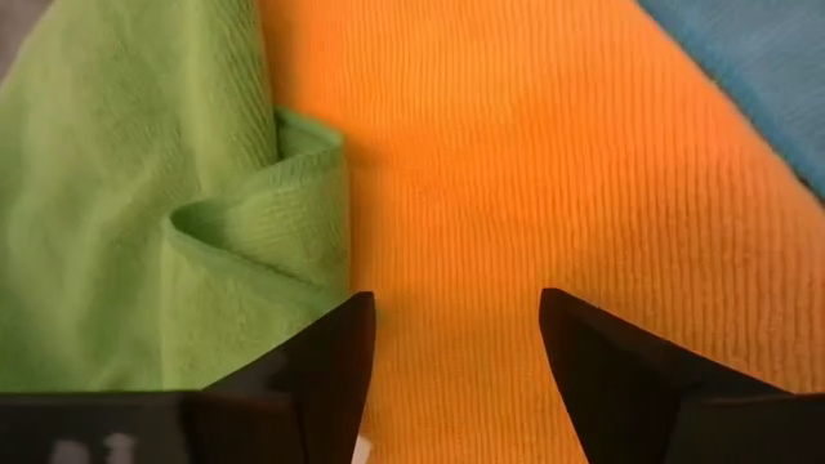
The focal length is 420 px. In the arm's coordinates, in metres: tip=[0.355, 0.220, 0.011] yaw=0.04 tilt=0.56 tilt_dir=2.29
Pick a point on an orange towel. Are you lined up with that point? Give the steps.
Orange towel: pixel (542, 193)
Spot straight below the gripper: (465, 305)
Error right in the picture ≈ 0.022 m
Error up in the picture ≈ 0.030 m
Picture right, in the arm's axes = (cos(yaw), sin(yaw)) = (cos(0.04), sin(0.04)) = (0.999, 0.040)
Picture up, in the arm's axes = (-sin(yaw), cos(yaw)) = (-0.040, 0.999)
Move = error right · picture right + error up · picture up = 0.022 · (0.999, 0.040) + 0.030 · (-0.040, 0.999) = (0.021, 0.031) m
Goal = tip + move = (0.355, 0.220) + (0.021, 0.031) = (0.376, 0.251) m
Length of the move = √(0.021² + 0.031²) = 0.037 m
Lined up (within 0.02 m)? 0.037 ≥ 0.02, so no
